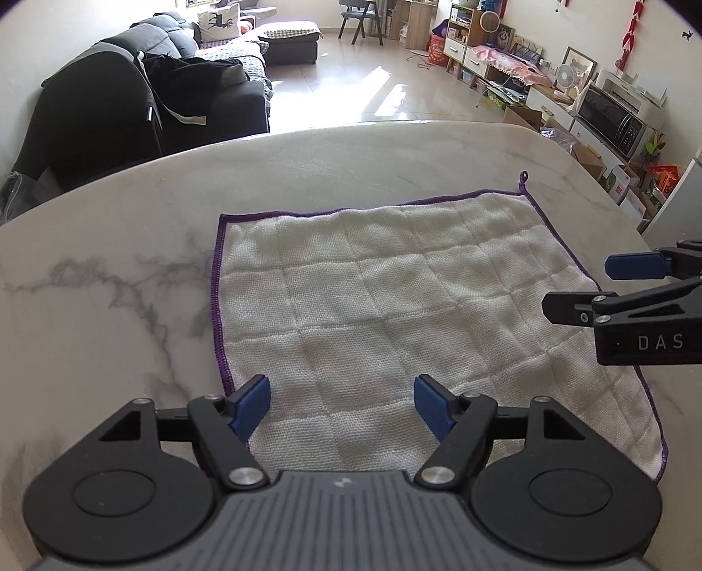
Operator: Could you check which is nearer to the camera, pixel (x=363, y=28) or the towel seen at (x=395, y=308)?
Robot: towel seen at (x=395, y=308)
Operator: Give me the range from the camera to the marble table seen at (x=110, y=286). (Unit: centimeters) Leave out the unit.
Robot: 20.0
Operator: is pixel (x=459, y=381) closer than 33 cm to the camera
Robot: yes
